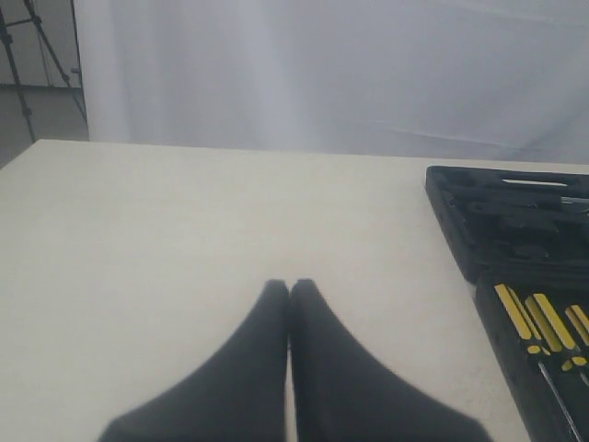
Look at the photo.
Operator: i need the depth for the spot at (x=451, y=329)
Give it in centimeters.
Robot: 37.2 cm
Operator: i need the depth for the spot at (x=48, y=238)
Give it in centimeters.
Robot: 45.9 cm
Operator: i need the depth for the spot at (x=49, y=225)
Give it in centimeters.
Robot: 47.9 cm
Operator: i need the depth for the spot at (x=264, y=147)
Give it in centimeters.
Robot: 102.4 cm
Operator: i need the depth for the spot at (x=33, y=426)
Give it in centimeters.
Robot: 28.8 cm
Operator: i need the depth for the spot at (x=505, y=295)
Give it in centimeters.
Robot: 37.0 cm
